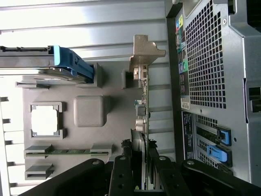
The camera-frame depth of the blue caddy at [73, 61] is 0.15 metres.
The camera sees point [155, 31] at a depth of 0.29 metres.
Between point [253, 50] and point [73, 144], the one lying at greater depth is point [73, 144].
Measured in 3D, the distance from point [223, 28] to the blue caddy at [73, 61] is 0.14 metres.
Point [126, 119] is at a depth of 0.29 metres.
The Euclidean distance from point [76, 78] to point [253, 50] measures 0.18 metres.
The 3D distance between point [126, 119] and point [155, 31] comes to 0.17 metres.
